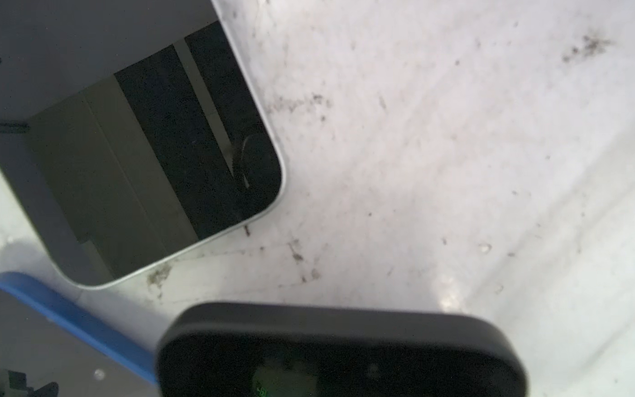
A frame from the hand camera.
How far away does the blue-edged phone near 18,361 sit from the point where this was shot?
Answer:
It's 9 cm away.
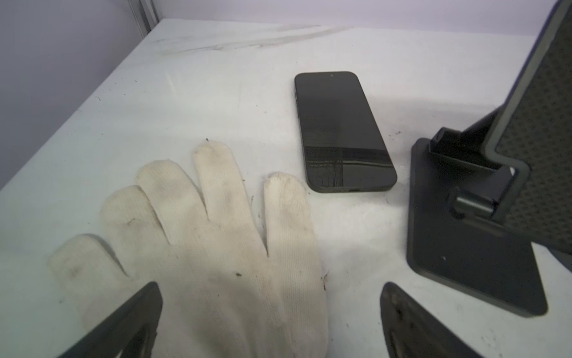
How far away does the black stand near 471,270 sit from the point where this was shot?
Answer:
It's 14 cm away.
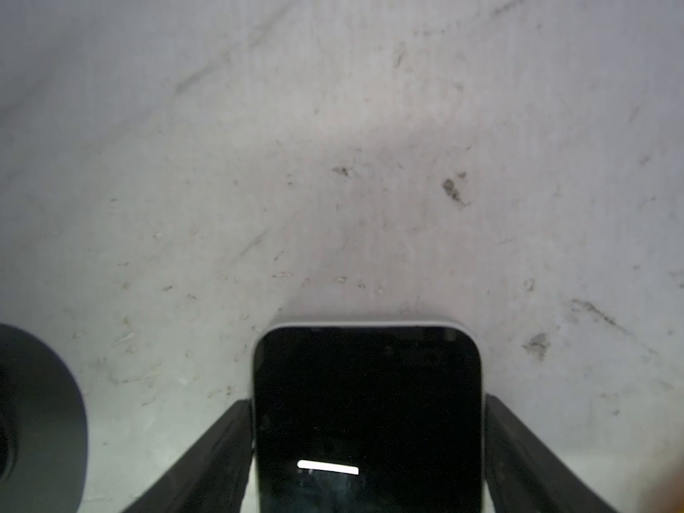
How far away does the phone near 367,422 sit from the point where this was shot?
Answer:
It's 9 cm away.
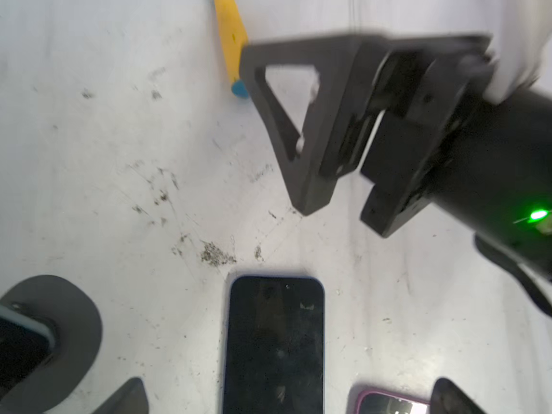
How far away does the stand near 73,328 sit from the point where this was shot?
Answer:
It's 24 cm away.
